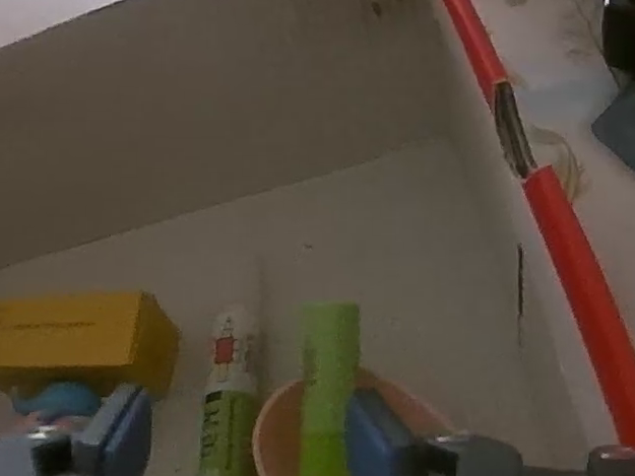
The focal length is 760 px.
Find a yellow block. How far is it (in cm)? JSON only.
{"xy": [100, 339], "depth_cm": 25.4}
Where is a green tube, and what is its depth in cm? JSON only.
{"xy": [330, 330], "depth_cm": 22.1}
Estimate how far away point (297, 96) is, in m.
0.28
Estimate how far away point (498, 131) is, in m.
0.17
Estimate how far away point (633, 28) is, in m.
0.27
